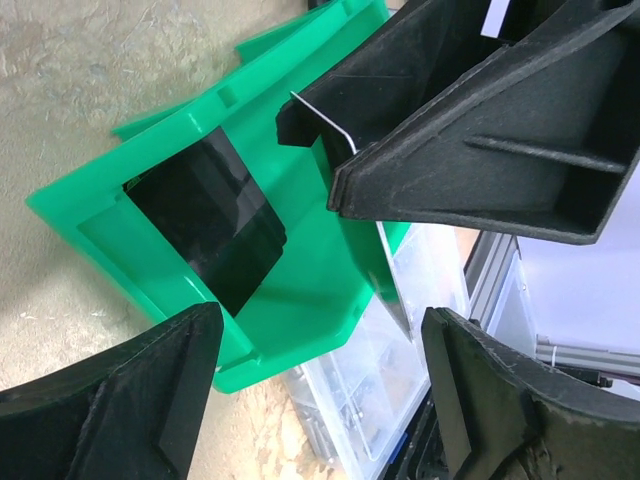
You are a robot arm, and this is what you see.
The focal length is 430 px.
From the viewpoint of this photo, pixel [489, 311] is 0.561 meters away.
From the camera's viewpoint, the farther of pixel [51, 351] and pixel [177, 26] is pixel [177, 26].
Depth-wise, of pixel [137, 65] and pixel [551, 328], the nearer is pixel [137, 65].
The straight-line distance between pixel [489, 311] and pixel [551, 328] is 0.248 meters.
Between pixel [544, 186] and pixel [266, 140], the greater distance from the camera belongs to pixel [266, 140].
